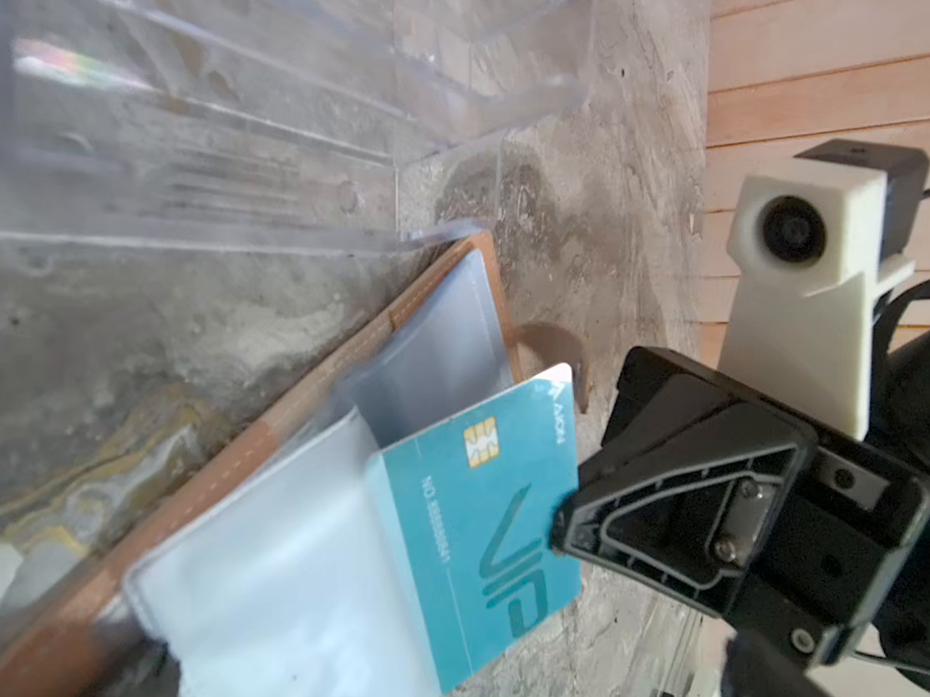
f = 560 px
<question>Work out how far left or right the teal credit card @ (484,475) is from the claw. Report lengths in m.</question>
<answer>right: 0.010 m</answer>
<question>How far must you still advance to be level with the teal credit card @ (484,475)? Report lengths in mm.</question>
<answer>50 mm</answer>
